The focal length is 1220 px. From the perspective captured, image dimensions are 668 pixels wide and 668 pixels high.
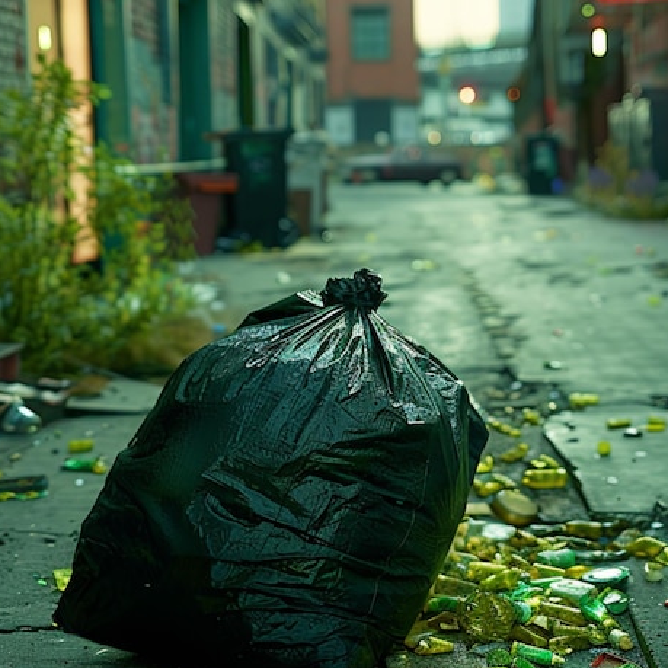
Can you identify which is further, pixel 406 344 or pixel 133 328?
pixel 133 328

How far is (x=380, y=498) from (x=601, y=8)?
24.5m

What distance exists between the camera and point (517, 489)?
152 inches

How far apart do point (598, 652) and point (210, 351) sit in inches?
41.1

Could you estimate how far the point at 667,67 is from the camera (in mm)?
21936

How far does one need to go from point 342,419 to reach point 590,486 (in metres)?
1.64

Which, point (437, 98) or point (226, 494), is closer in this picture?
point (226, 494)

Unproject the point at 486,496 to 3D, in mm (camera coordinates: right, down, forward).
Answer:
(476, 507, 3784)

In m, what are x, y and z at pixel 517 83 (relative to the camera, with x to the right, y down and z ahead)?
(6.48, -8.85, 42.59)

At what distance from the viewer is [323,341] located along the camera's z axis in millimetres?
2489

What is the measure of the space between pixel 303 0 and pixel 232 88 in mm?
12873

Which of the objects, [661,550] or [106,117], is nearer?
[661,550]

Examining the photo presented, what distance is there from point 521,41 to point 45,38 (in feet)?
168

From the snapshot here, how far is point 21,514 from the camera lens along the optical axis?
11.8 ft

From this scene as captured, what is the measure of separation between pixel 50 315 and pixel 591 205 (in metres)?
15.1

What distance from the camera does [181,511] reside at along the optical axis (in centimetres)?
232

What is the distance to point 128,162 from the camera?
570 cm

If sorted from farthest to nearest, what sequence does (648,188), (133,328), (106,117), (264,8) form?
(264,8) → (648,188) → (106,117) → (133,328)

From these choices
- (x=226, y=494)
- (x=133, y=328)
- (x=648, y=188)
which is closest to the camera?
(x=226, y=494)

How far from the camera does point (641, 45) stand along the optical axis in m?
24.5

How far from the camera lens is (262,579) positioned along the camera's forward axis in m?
2.26

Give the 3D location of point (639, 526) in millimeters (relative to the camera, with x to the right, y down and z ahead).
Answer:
(863, 542, 3420)

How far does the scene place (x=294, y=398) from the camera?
7.76 ft
